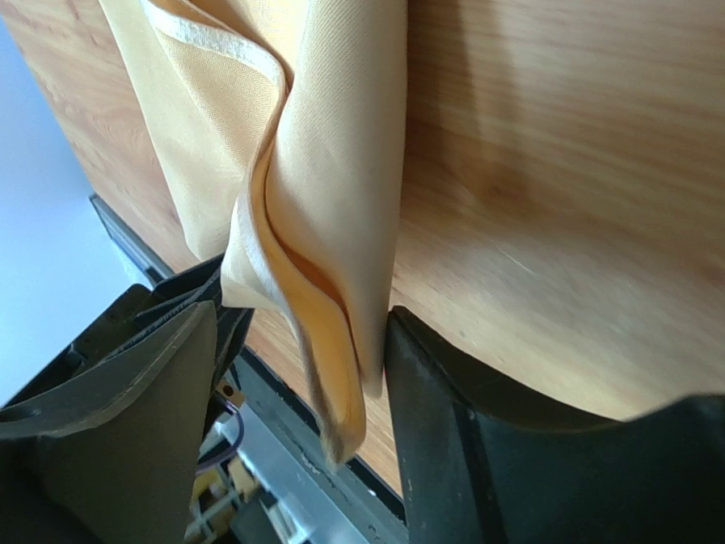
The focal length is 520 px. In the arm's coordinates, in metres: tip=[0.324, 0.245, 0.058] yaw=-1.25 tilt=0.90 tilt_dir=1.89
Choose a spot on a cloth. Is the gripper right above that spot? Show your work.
Cloth: pixel (260, 41)
Going straight down, the gripper lands at: (408, 235)
Error right in the image ≈ -0.060 m
Error up in the image ≈ 0.044 m
Image right, in the arm's axes = (cos(yaw), sin(yaw)) = (cos(-1.25), sin(-1.25)) = (0.315, -0.949)
Image up, in the arm's axes = (-sin(yaw), cos(yaw)) = (0.949, 0.315)
Move = error right × image right + error up × image up = -0.060 × (0.315, -0.949) + 0.044 × (0.949, 0.315) = (0.023, 0.071) m
Target = tip + move = (0.324, 0.245) + (0.023, 0.071) = (0.347, 0.316) m
Length of the move = √(0.023² + 0.071²) = 0.075 m
Lined up (within 0.02 m)? 0.075 ≥ 0.02, so no
